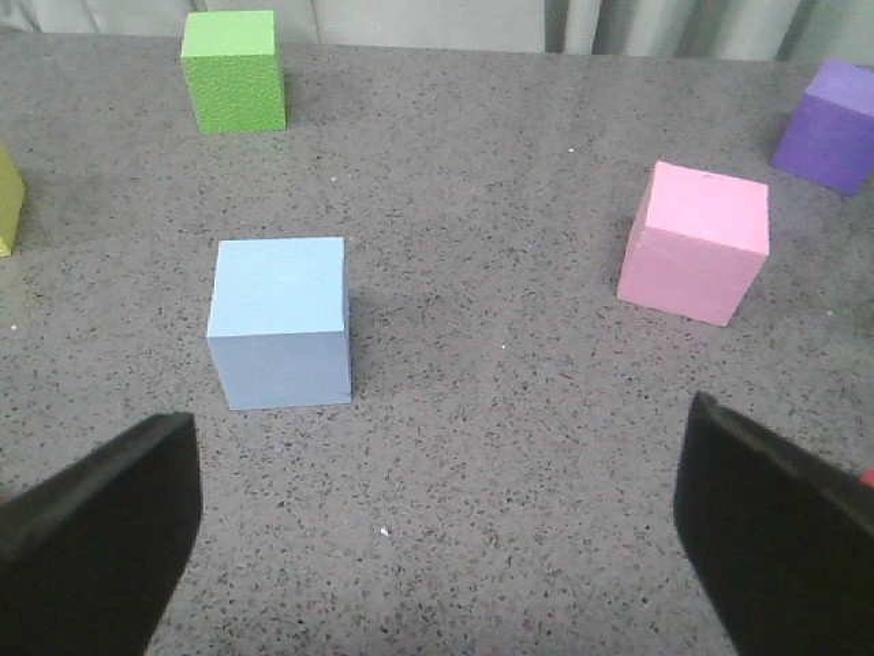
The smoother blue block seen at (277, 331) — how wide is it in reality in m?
0.061 meters
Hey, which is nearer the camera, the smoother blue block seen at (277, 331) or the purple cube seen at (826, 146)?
The smoother blue block
